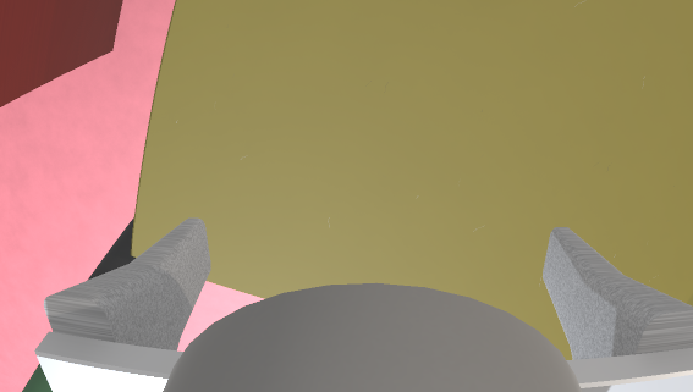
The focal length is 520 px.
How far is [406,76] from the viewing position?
1.387 ft

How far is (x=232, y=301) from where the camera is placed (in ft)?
4.458

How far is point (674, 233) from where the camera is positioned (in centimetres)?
48.4

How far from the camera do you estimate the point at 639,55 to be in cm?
40.3

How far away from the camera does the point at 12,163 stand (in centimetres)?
120.2

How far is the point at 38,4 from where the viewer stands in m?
0.693

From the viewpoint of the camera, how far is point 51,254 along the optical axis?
132.4 cm

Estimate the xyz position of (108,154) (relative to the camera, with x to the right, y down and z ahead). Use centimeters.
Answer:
(-58.0, -9.4, 118.1)

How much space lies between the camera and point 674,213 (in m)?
0.473

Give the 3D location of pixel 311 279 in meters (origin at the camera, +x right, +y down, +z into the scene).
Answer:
(-0.036, 0.083, 0.516)

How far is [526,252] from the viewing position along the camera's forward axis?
0.496 m
